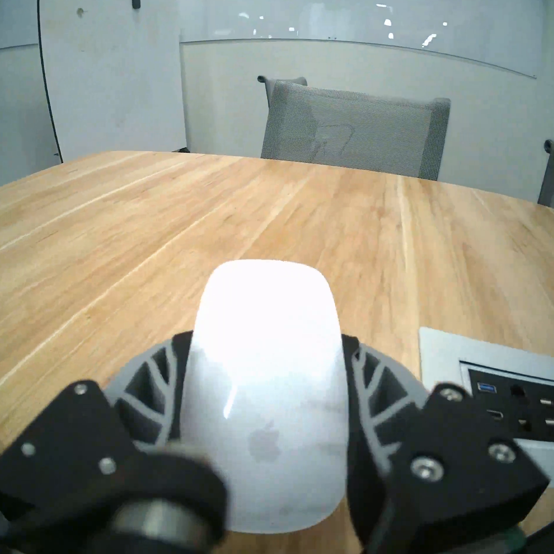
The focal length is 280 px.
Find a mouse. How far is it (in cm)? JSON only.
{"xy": [266, 363], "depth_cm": 9.7}
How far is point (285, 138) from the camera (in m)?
0.760
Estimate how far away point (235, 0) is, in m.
1.931
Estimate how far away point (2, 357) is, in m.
0.180
